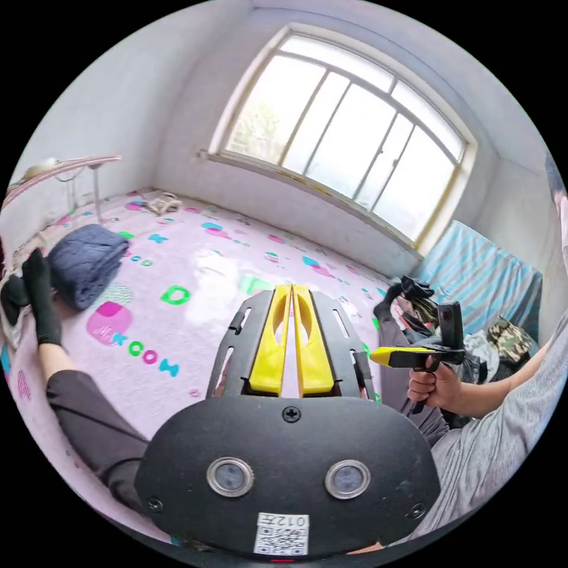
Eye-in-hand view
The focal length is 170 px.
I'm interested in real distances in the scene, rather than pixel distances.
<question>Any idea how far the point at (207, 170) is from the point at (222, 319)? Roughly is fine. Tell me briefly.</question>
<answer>That's roughly 136 cm.</answer>
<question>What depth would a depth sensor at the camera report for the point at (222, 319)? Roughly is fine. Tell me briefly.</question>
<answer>45 cm from the camera.</answer>
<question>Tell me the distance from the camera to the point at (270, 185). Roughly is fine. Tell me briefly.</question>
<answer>Depth: 119 cm.</answer>
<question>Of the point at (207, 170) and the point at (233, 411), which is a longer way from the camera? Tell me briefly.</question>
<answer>The point at (207, 170).</answer>
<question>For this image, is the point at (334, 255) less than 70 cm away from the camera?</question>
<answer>no</answer>
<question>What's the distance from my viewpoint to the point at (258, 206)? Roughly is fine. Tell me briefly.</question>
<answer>About 130 cm from the camera.</answer>
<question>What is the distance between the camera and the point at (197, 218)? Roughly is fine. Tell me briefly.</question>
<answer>The depth is 96 cm.</answer>
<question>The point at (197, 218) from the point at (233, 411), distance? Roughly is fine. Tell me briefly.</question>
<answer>I'd say 119 cm.</answer>
